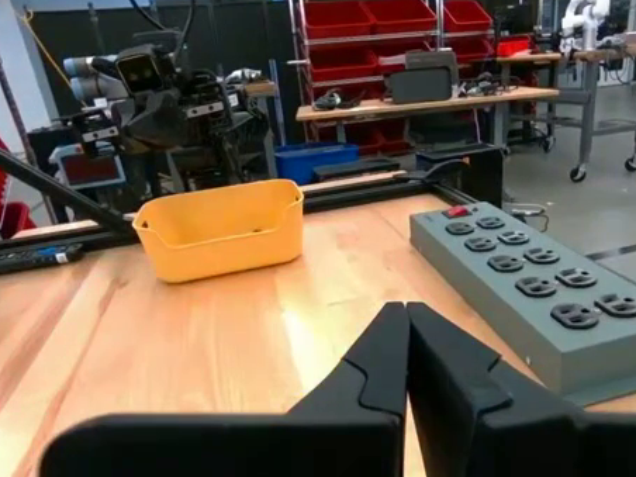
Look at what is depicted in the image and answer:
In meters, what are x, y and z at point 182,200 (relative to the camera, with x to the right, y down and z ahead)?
(-0.179, -0.050, 0.626)

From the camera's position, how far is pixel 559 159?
12.781ft

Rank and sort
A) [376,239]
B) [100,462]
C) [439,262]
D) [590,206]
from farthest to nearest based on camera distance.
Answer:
[590,206], [376,239], [439,262], [100,462]

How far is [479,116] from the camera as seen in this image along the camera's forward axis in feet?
10.695

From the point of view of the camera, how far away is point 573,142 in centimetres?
431.2

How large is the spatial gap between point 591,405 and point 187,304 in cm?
39.5

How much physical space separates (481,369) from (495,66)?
4.027 m

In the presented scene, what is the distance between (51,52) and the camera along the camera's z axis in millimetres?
3979

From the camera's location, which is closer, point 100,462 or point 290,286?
point 100,462

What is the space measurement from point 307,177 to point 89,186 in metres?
1.114

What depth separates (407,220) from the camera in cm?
67.1

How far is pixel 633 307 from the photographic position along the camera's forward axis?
31.5 cm

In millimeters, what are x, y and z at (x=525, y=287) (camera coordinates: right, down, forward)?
(174, 41, 366)

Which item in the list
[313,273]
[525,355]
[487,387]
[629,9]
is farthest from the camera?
[629,9]

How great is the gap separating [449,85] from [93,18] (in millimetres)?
2976

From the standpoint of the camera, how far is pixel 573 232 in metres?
2.474

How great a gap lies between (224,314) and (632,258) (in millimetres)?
2334

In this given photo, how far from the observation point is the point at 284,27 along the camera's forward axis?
3.965 m

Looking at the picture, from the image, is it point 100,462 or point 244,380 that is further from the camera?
point 244,380

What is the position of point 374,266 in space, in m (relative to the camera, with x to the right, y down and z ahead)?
(0.069, 0.034, 0.541)

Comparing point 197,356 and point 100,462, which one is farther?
point 197,356

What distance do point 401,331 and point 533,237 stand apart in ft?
1.408

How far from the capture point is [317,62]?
3395 millimetres
